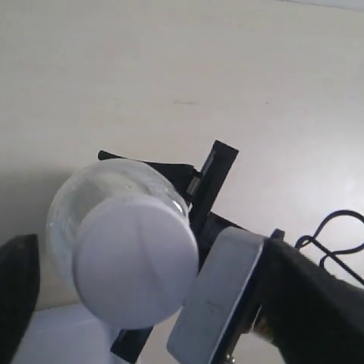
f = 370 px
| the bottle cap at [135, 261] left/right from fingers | left 6 millimeters |
